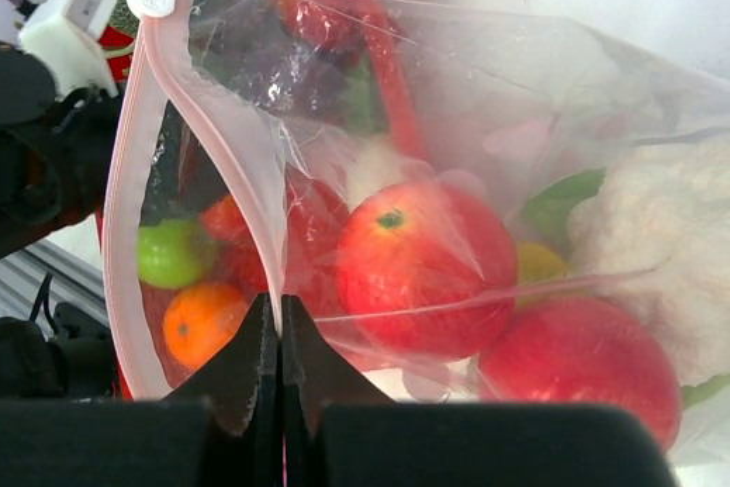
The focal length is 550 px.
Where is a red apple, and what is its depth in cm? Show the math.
Pixel: (568, 349)
Edge pixels: (502, 335), (678, 388)
Size in the image = sqrt((678 - 502)**2 + (388 - 335)**2) = 184 px
True size ~ 7.8 cm
Distance from the camera = focal length * true size / size in the image = 550 * 7.8 / 184 = 23.3 cm
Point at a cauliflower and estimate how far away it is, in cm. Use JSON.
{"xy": [656, 221], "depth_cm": 29.3}
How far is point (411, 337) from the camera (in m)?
0.23
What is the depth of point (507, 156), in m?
0.33
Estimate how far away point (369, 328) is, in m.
0.23
